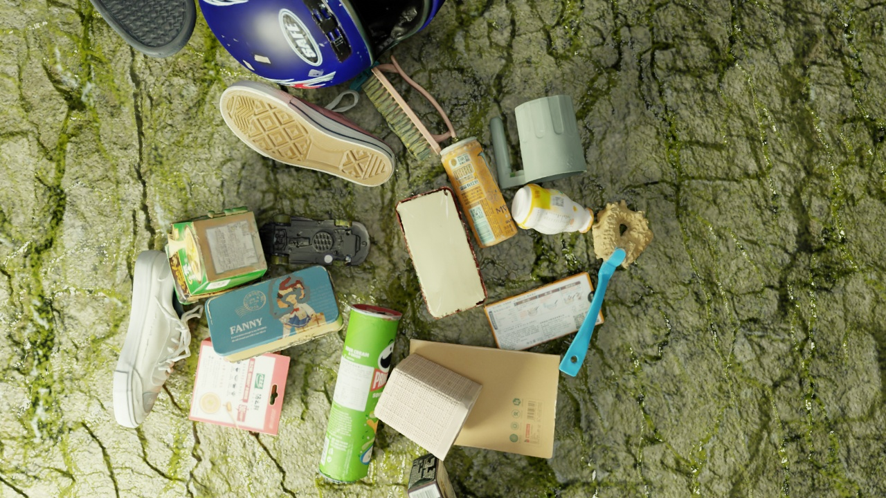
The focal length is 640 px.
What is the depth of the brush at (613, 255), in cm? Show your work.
Edges: (643, 213), (559, 367)
True span parallel to the image plane ≈ 23.6 cm
Apparent span = √((643 − 559)² + (367 − 213)²) = 175 px
Distance = focal length × true span ÷ apparent span = 640 × 23.6 ÷ 175 = 86.3 cm
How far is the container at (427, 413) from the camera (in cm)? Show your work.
Edges: (387, 380), (464, 422)
True span parallel to the image plane ≈ 11.6 cm
Apparent span = √((464 − 387)² + (422 − 380)²) = 88 px
Distance = focal length × true span ÷ apparent span = 640 × 11.6 ÷ 88 = 84.4 cm
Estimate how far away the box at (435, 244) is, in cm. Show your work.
Edges: (422, 193), (462, 311)
True span parallel to the image plane ≈ 16.9 cm
Apparent span = √((462 − 422)² + (311 − 193)²) = 125 px
Distance = focal length × true span ÷ apparent span = 640 × 16.9 ÷ 125 = 86.5 cm
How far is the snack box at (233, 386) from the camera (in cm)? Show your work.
Edges: (195, 378), (284, 395)
True span parallel to the image plane ≈ 12.7 cm
Apparent span = √((284 − 195)² + (395 − 378)²) = 91 px
Distance = focal length × true span ÷ apparent span = 640 × 12.7 ÷ 91 = 89.3 cm
